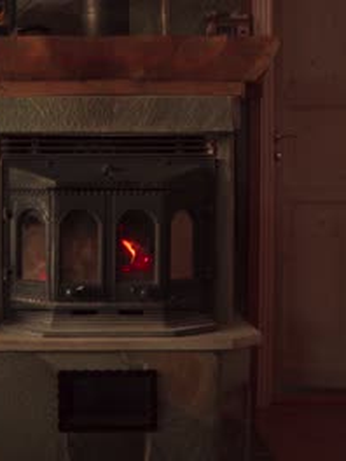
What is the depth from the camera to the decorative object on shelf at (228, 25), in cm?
261.3
